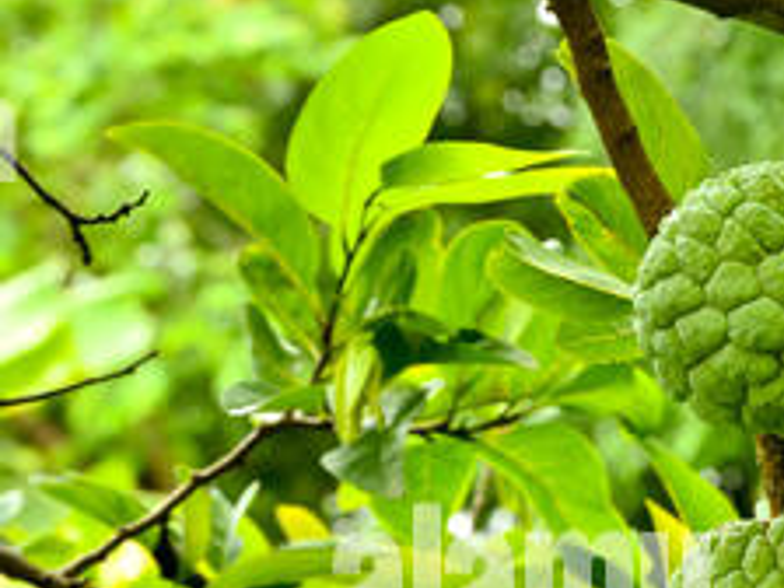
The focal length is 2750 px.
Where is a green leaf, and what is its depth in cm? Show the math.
Position in the image: (369, 117)
Edge pixels: (309, 211), (432, 15)
Size in pixels = sqrt((432 - 309)^2 + (211 - 15)^2) = 231 px
True size: about 7.0 cm
Distance = focal length * true size / size in pixels = 2750 * 7.0 / 231 = 83.3 cm
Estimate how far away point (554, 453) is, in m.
1.005
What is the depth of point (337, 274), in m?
0.888
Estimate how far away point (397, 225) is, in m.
0.864
